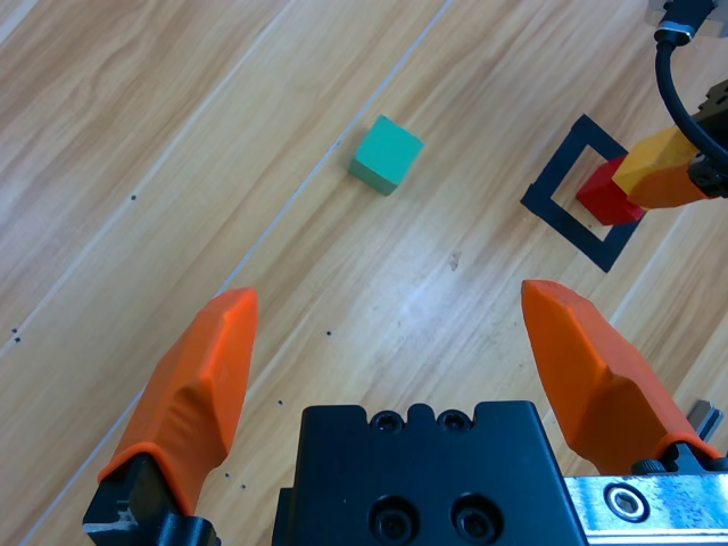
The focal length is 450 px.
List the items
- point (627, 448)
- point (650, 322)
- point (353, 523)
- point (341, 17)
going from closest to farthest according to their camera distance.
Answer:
point (353, 523) → point (627, 448) → point (341, 17) → point (650, 322)

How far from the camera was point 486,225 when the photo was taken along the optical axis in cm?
38.5

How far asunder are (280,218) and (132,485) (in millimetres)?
303

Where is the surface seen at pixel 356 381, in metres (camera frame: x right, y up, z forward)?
(-0.005, -0.086, 0.367)

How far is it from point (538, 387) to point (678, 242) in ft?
0.622

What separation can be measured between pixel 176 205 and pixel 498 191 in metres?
0.267

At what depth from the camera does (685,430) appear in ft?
0.267

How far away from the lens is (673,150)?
299 millimetres

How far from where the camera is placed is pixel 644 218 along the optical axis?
0.405 meters

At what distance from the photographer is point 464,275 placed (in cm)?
38.1

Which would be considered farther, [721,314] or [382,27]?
[721,314]

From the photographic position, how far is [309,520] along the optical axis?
6.3cm

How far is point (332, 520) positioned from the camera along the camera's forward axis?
0.063 metres

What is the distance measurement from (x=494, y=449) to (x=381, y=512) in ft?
0.069

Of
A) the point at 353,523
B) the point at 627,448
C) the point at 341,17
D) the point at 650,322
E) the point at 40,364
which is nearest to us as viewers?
the point at 353,523

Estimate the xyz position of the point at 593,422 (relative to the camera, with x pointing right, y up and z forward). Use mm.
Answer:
(53, -33, 102)

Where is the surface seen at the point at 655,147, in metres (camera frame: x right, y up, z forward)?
(0.212, 0.094, 0.320)

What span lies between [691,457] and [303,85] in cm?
36.1

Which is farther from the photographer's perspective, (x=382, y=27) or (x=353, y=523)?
(x=382, y=27)

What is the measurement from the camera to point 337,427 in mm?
77

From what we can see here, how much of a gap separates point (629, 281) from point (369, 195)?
0.248 m

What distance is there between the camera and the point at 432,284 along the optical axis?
14.85 inches

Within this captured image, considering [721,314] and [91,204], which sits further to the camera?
[721,314]
